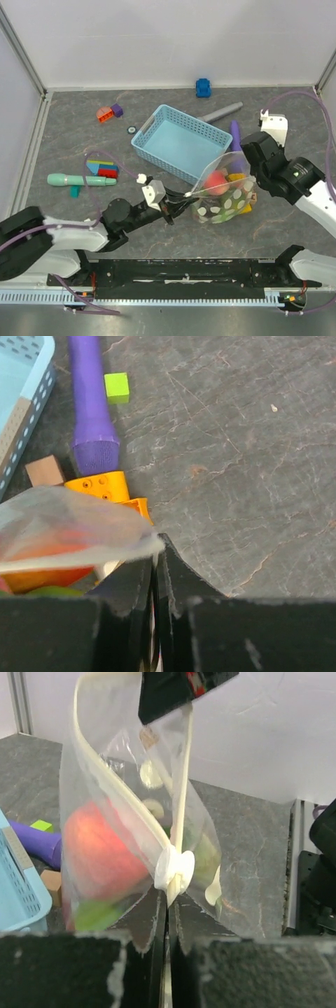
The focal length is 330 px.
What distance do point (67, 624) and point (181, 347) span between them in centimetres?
40.3

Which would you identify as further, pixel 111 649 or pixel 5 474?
pixel 5 474

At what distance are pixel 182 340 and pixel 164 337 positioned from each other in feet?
0.072

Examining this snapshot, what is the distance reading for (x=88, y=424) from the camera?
0.320m

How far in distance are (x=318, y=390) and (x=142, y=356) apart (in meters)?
0.221

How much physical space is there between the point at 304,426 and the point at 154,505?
209 millimetres

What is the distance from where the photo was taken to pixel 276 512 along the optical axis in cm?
38.9

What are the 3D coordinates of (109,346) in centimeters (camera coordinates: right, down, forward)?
(-6.8, -18.2, 37.0)

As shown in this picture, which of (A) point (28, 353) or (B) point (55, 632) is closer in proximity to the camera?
(B) point (55, 632)

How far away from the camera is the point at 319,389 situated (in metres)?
0.407

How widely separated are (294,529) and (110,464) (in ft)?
0.754

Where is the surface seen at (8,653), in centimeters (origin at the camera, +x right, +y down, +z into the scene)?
(-1.5, 1.4, 3.0)

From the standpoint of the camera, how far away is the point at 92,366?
331 mm

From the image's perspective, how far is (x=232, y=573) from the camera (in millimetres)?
376

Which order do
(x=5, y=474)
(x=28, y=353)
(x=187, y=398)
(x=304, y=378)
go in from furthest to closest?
(x=304, y=378), (x=187, y=398), (x=28, y=353), (x=5, y=474)

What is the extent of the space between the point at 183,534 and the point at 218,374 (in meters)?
0.195

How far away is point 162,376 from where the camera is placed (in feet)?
1.238

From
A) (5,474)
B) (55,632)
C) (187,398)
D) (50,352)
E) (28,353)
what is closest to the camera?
(55,632)

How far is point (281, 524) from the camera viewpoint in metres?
0.389

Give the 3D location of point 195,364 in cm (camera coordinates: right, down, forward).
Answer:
(3.3, -16.5, 38.4)

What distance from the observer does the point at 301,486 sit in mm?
395

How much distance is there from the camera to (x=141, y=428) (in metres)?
0.370

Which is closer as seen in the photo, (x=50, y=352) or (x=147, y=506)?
(x=50, y=352)
